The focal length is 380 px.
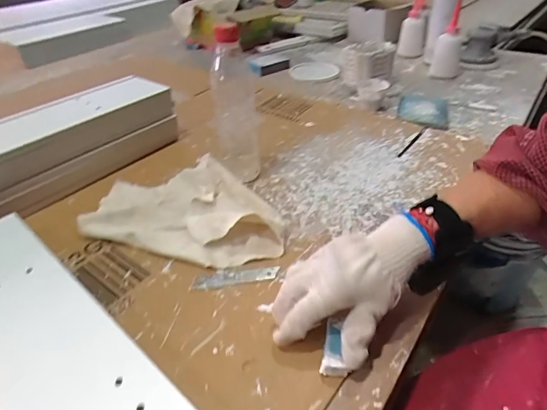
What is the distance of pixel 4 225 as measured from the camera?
1.549 feet

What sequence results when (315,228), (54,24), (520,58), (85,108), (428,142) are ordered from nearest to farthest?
(315,228)
(85,108)
(428,142)
(520,58)
(54,24)

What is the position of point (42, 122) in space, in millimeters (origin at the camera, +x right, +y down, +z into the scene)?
(-346, -123, 571)

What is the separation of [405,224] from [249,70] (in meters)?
0.780

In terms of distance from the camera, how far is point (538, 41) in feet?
3.298

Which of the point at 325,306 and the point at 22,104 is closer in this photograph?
the point at 325,306

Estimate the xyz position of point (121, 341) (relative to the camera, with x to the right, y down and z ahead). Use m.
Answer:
(-0.134, 0.121, 0.337)

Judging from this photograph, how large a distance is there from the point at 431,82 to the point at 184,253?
30.51 inches

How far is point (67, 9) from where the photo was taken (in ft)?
5.659

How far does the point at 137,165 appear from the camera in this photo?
0.628 meters

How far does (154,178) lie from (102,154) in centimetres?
8.8

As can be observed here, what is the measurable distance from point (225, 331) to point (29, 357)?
172 millimetres

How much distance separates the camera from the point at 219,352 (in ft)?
1.203

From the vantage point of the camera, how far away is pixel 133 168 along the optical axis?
24.54 inches

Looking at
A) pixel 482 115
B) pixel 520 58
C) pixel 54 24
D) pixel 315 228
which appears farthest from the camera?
pixel 54 24

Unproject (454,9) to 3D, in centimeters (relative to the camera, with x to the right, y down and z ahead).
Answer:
(42.2, -45.8, 89.1)

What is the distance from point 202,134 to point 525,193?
0.555m

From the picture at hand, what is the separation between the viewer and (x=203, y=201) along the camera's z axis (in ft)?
1.638

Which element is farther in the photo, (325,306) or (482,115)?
(482,115)

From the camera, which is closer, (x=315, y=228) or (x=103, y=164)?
(x=315, y=228)

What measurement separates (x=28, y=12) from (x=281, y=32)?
119.6 cm

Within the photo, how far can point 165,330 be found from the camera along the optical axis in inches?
15.23

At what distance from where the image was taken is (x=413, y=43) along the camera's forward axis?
1072 millimetres
